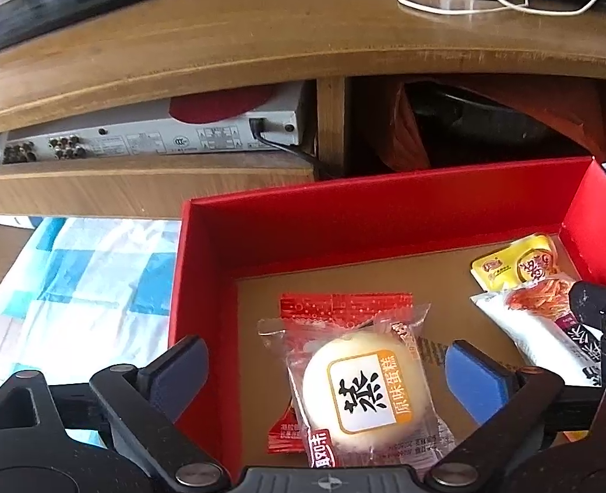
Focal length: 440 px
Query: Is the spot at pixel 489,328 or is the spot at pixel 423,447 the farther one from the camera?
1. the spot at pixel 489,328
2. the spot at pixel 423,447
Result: 1
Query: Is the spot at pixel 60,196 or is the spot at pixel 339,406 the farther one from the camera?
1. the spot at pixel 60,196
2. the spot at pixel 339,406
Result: 1
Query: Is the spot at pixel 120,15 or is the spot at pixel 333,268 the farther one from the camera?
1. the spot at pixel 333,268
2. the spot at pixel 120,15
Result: 2
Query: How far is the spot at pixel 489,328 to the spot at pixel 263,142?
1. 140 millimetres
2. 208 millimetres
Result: 2
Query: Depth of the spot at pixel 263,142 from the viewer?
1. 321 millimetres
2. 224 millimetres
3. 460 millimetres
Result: 1
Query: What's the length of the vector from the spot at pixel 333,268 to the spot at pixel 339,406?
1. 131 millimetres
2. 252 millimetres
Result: 1
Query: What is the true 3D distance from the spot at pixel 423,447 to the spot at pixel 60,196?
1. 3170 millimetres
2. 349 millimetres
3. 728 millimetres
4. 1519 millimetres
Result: 2
